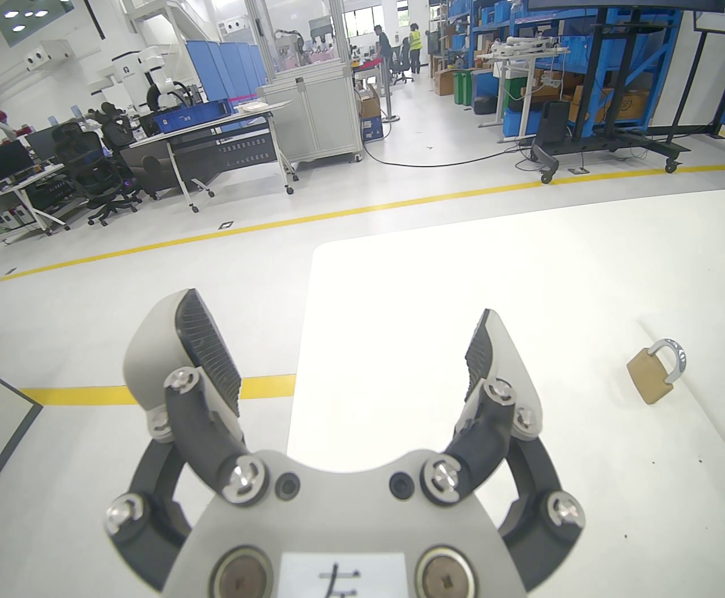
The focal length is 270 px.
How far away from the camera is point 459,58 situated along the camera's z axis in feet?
15.758

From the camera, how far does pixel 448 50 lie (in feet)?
16.612

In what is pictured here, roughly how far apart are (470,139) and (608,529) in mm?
3481

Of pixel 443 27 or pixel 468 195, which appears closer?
pixel 468 195

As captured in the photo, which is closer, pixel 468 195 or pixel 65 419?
pixel 65 419

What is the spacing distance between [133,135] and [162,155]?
896mm

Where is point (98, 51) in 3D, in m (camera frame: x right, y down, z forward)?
(-4.454, -4.357, 4.120)

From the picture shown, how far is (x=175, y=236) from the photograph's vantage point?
2.419m

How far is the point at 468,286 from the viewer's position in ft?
1.271

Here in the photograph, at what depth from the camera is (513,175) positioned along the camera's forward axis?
2114 millimetres

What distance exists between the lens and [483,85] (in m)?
3.550

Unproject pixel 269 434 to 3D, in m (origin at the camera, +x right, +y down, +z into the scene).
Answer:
(-0.308, 0.498, 0.988)

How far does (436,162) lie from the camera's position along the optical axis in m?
2.564

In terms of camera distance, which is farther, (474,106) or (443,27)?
(443,27)

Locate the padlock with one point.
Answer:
[652,376]

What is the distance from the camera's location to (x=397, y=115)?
4242 millimetres

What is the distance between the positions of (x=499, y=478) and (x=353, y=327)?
22.4cm

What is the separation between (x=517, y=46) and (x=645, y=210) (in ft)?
9.302
